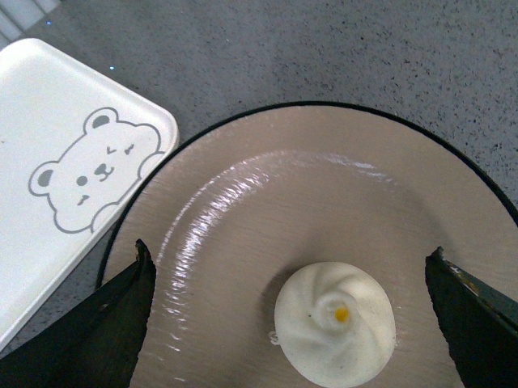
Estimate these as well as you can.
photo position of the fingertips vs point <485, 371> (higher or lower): higher
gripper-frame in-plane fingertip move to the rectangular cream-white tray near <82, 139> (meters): left 0.167 and down 0.029
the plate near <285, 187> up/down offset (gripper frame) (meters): down 0.028
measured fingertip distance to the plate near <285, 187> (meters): 0.109
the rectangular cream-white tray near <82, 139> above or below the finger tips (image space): above
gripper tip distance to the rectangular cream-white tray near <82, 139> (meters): 0.262
